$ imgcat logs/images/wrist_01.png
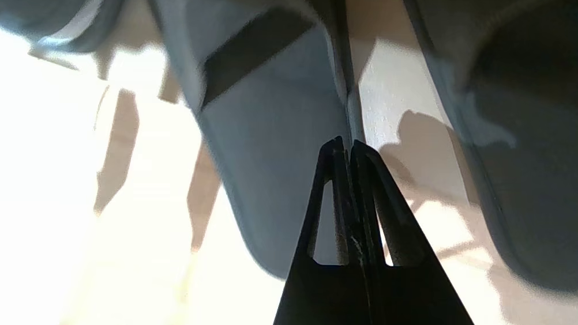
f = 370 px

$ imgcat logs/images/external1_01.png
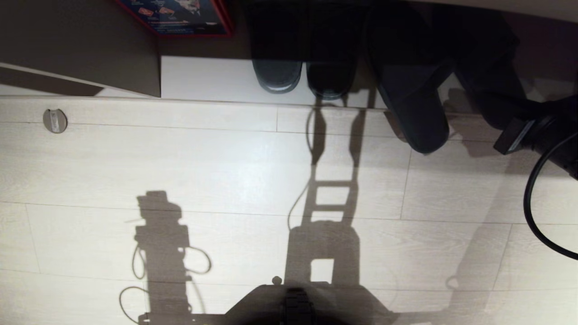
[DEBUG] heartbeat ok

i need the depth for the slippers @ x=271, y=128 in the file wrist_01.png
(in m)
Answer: 0.196
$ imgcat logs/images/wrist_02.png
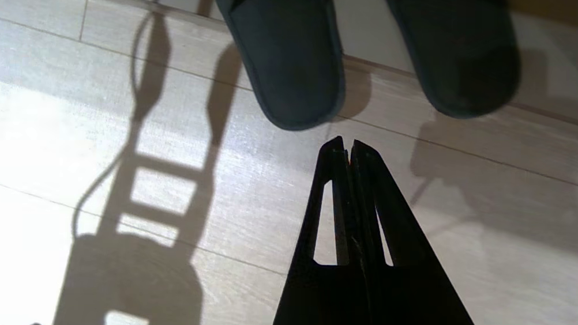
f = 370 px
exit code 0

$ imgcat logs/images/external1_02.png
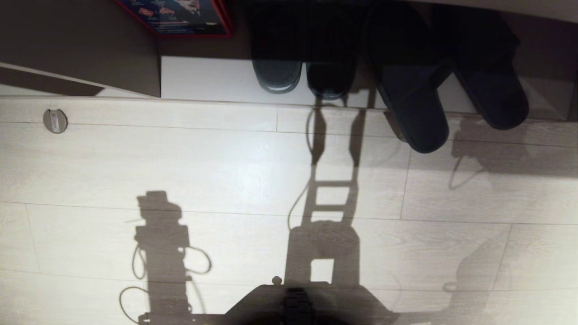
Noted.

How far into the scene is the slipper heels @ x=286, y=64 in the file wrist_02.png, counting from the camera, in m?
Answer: 0.314
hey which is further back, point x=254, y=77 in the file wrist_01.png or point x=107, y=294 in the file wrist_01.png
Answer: point x=107, y=294 in the file wrist_01.png
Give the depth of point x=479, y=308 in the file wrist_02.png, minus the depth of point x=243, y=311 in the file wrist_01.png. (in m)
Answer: 0.076
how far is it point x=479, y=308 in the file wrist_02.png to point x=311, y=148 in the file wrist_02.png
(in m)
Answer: 0.260
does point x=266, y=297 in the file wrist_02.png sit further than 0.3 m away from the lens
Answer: yes
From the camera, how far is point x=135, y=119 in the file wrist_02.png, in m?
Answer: 0.445
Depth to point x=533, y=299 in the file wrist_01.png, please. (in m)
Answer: 0.263
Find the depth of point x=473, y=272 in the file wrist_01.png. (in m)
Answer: 0.272
